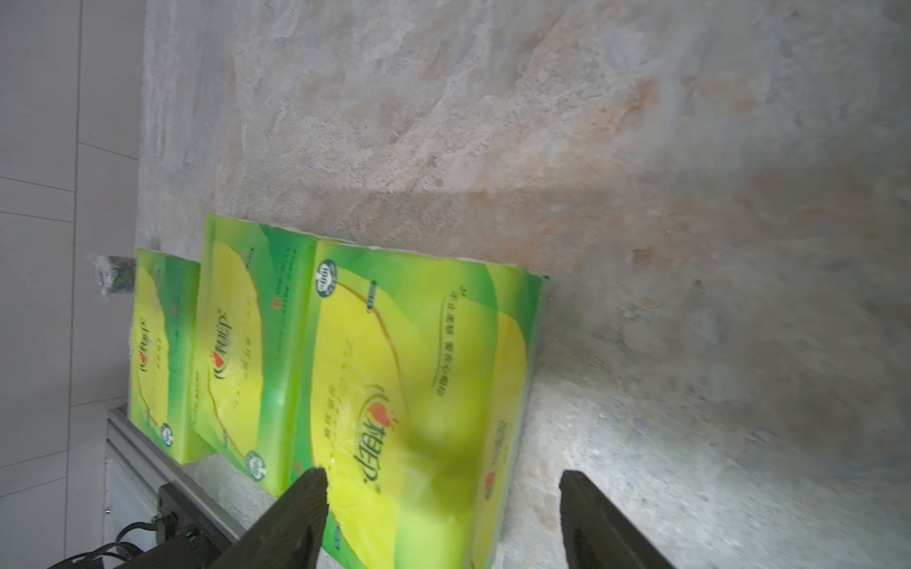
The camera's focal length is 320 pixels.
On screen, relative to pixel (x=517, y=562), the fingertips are higher.
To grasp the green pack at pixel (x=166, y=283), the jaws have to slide left.
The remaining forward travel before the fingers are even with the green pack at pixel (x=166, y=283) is 14.5 cm.
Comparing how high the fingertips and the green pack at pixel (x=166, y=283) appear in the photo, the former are lower.
